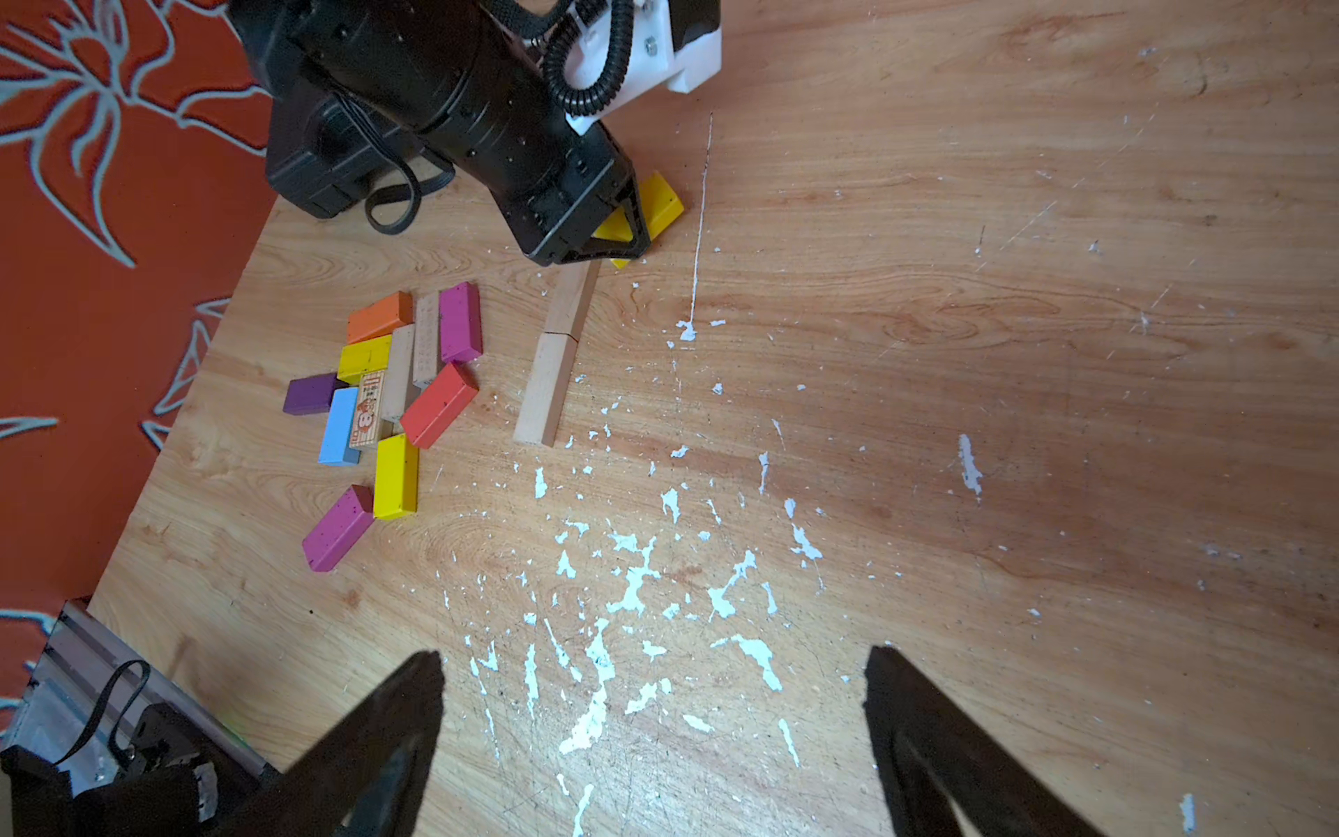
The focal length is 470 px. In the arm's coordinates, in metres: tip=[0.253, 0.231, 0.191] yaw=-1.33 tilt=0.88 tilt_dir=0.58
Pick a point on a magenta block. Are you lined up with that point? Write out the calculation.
Magenta block: pixel (346, 521)
Going straight down, the gripper lands at: (780, 626)
Error right in the picture ≈ -0.320 m
Error up in the picture ≈ 0.061 m
Picture right, in the arm's axes = (cos(yaw), sin(yaw)) = (cos(-1.33), sin(-1.33)) = (0.238, -0.971)
Picture up, in the arm's axes = (-sin(yaw), cos(yaw)) = (0.971, 0.238)
Move = error right * picture right + error up * picture up = -0.320 * (0.238, -0.971) + 0.061 * (0.971, 0.238) = (-0.017, 0.325) m
Goal = tip + move = (0.253, 0.231) + (-0.017, 0.325) = (0.236, 0.556) m
Distance to move = sqrt((-0.017)^2 + 0.325^2) = 0.325 m
Lined up (within 0.02 m)? 0.325 >= 0.02, so no
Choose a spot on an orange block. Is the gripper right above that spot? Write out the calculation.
Orange block: pixel (383, 315)
Going straight down, the gripper lands at: (780, 626)
Error right in the picture ≈ -0.322 m
Error up in the picture ≈ 0.227 m
Picture right, in the arm's axes = (cos(yaw), sin(yaw)) = (cos(-1.33), sin(-1.33)) = (0.238, -0.971)
Picture up, in the arm's axes = (-sin(yaw), cos(yaw)) = (0.971, 0.238)
Move = error right * picture right + error up * picture up = -0.322 * (0.238, -0.971) + 0.227 * (0.971, 0.238) = (0.144, 0.367) m
Goal = tip + move = (0.253, 0.231) + (0.144, 0.367) = (0.397, 0.598) m
Distance to move = sqrt(0.144^2 + 0.367^2) = 0.394 m
Lined up (within 0.02 m)? 0.394 >= 0.02, so no
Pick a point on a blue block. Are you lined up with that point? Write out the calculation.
Blue block: pixel (337, 455)
Going straight down, the gripper lands at: (780, 626)
Error right in the picture ≈ -0.347 m
Error up in the picture ≈ 0.112 m
Picture right, in the arm's axes = (cos(yaw), sin(yaw)) = (cos(-1.33), sin(-1.33)) = (0.238, -0.971)
Picture up, in the arm's axes = (-sin(yaw), cos(yaw)) = (0.971, 0.238)
Move = error right * picture right + error up * picture up = -0.347 * (0.238, -0.971) + 0.112 * (0.971, 0.238) = (0.026, 0.364) m
Goal = tip + move = (0.253, 0.231) + (0.026, 0.364) = (0.279, 0.595) m
Distance to move = sqrt(0.026^2 + 0.364^2) = 0.365 m
Lined up (within 0.02 m)? 0.365 >= 0.02, so no
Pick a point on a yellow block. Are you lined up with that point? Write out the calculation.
Yellow block: pixel (397, 455)
Going straight down, the gripper lands at: (780, 626)
Error right in the picture ≈ -0.279 m
Error up in the picture ≈ 0.107 m
Picture right, in the arm's axes = (cos(yaw), sin(yaw)) = (cos(-1.33), sin(-1.33)) = (0.238, -0.971)
Picture up, in the arm's axes = (-sin(yaw), cos(yaw)) = (0.971, 0.238)
Move = error right * picture right + error up * picture up = -0.279 * (0.238, -0.971) + 0.107 * (0.971, 0.238) = (0.037, 0.296) m
Goal = tip + move = (0.253, 0.231) + (0.037, 0.296) = (0.290, 0.527) m
Distance to move = sqrt(0.037^2 + 0.296^2) = 0.298 m
Lined up (within 0.02 m)? 0.298 >= 0.02, so no
